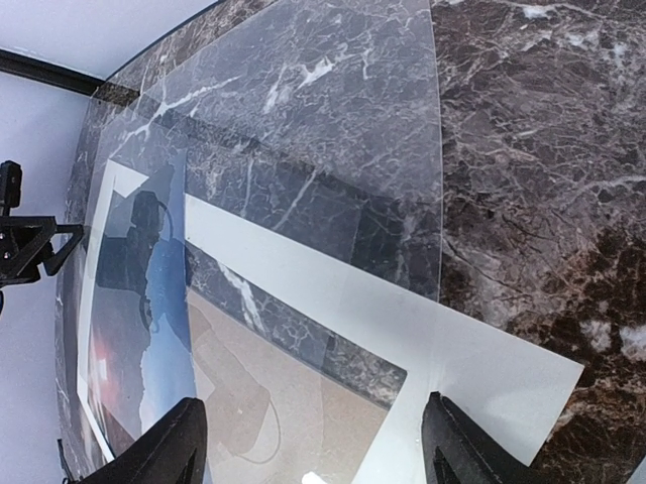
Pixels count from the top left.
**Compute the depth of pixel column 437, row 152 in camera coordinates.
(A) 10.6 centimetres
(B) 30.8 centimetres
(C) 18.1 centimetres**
(A) 10.6 centimetres

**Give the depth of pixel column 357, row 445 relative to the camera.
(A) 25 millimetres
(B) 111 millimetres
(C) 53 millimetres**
(B) 111 millimetres

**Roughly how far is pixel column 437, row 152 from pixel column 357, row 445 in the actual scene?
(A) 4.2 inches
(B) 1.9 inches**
(A) 4.2 inches

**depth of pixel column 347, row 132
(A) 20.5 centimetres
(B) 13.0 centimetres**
(B) 13.0 centimetres

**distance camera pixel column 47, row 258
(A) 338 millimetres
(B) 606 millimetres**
(A) 338 millimetres

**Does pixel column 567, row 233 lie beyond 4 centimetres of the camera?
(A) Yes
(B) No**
(A) Yes

